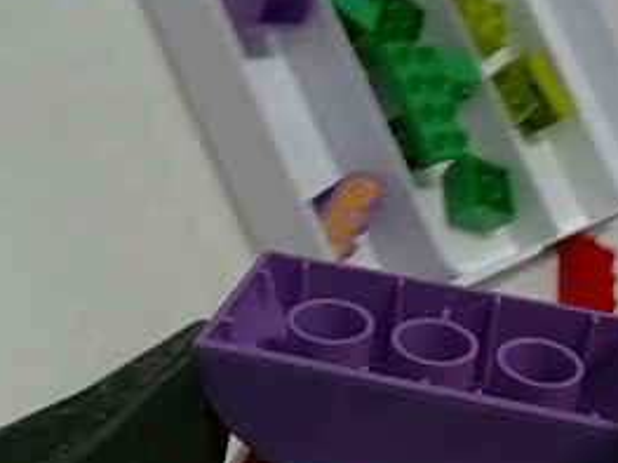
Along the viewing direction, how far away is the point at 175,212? 0.398 metres
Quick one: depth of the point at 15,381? 0.335 metres
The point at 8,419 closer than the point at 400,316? no
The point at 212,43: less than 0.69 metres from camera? yes
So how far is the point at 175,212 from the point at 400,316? 0.262 metres
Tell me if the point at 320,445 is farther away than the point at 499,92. no
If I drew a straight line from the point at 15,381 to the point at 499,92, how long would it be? 0.316 metres
